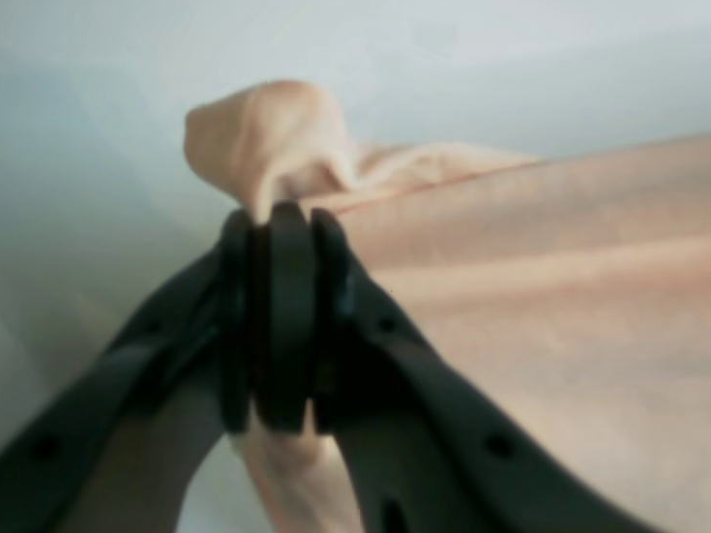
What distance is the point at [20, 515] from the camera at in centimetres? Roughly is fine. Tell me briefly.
Around 5 cm.
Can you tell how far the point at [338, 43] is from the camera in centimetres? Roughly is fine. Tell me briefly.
Roughly 39 cm.
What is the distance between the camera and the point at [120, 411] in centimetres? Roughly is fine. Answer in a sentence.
It's 6 cm away.
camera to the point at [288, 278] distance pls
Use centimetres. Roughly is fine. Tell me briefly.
9 cm from the camera.
